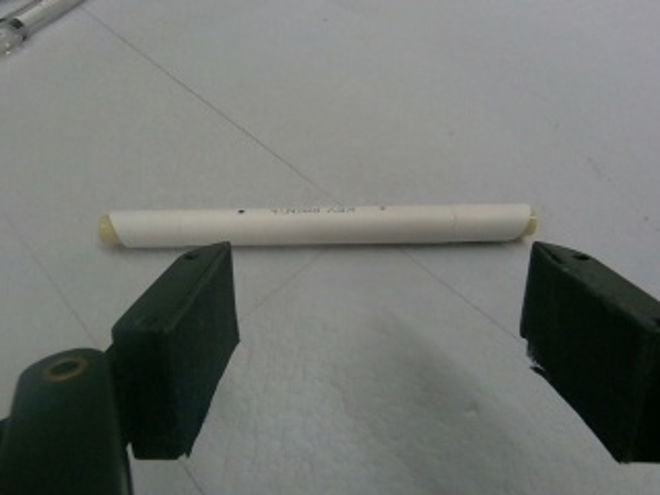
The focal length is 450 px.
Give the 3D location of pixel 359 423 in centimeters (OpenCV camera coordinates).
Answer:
(0.8, 5.0, 12.5)

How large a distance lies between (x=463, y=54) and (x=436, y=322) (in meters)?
0.15

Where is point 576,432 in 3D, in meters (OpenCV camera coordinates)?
(0.069, 0.051, 0.122)

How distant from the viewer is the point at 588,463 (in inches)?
4.63

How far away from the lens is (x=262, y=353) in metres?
0.14

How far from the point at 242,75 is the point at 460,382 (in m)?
0.17

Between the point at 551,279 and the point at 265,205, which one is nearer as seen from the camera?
the point at 551,279

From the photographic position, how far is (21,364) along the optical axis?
13.8cm

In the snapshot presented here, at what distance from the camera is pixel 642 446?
69mm

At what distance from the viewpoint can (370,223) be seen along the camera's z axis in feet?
0.50

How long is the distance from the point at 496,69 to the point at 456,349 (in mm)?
148

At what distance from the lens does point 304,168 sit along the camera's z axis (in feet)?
0.59

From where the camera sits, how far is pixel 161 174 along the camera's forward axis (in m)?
0.18

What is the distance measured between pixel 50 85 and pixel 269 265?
0.511ft

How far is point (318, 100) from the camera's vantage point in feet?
0.67

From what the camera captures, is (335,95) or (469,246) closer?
(469,246)

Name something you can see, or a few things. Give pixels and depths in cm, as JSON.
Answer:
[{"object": "white marker", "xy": [316, 223], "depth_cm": 15.1}]

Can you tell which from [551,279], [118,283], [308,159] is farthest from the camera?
[308,159]
